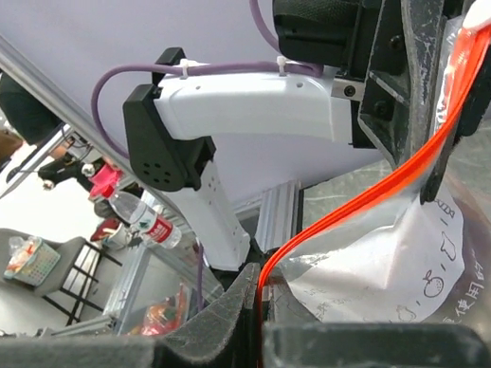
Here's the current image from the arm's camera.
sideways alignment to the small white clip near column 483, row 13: right 8 centimeters
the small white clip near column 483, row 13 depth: 13 centimeters
